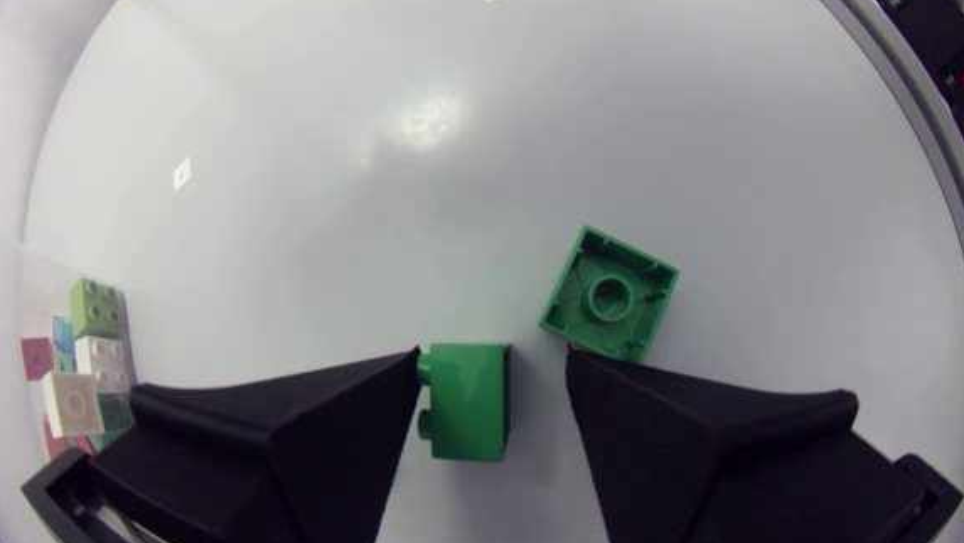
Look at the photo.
object width the small green brick at pixel x=469, y=402 = 22 mm
depth reading for the small green brick at pixel x=469, y=402 = 96 mm
